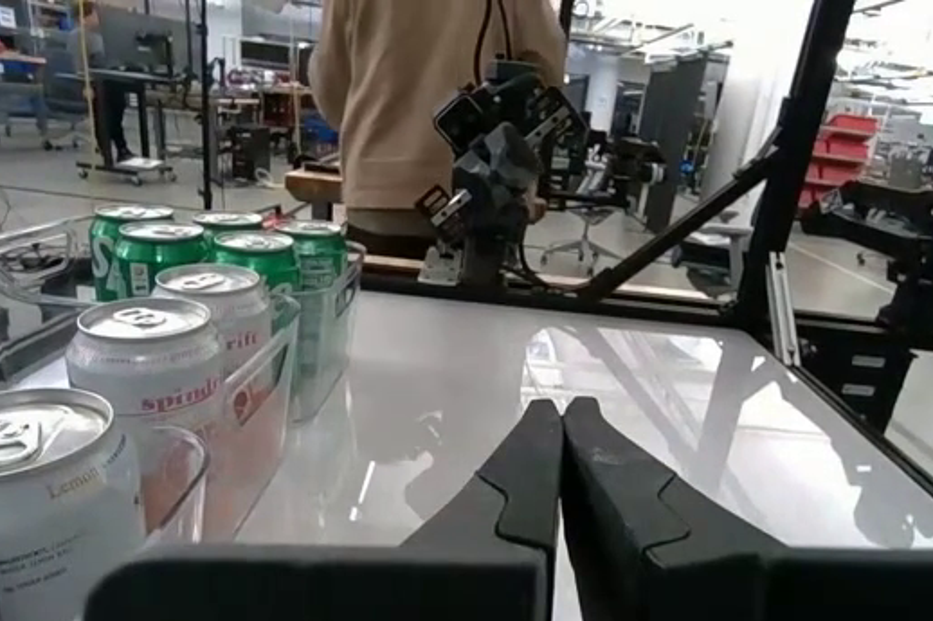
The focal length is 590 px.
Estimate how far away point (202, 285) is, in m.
0.328
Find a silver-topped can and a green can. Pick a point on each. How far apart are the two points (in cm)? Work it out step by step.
Silver-topped can: at (224, 287), depth ≈ 33.3 cm
Green can: at (159, 245), depth ≈ 40.6 cm
Offset in the image plane ≈ 8.9 cm
Depth offset = 40.6 − 33.3 = 7.3 cm
Total distance = √(offset in the image plane² + depth offset²) = √(8.9² + 7.3²) = 11.5 cm
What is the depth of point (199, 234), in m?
0.424
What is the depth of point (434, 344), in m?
0.615
